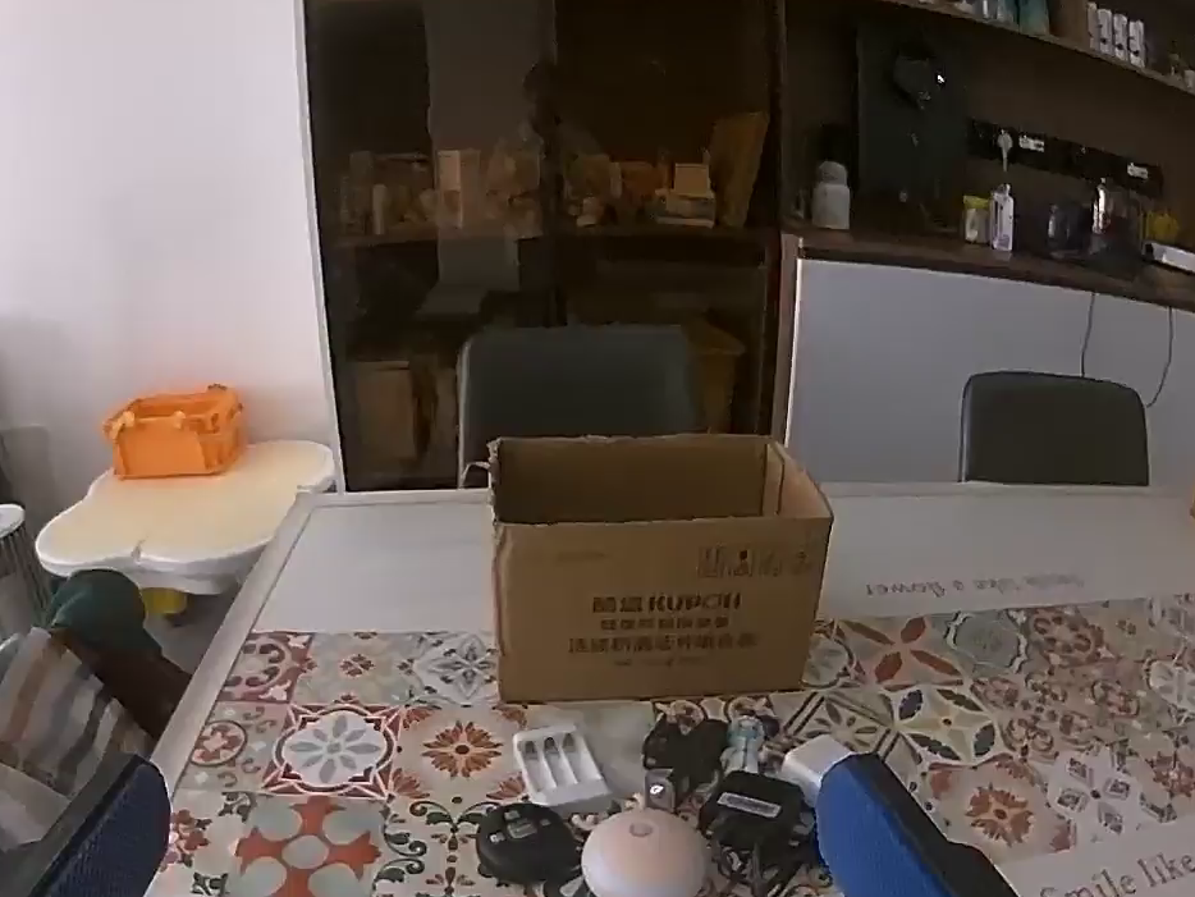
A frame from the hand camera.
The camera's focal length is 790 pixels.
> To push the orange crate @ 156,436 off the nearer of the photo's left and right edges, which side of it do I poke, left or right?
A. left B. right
B
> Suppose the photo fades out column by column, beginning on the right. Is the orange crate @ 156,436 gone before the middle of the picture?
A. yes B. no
B
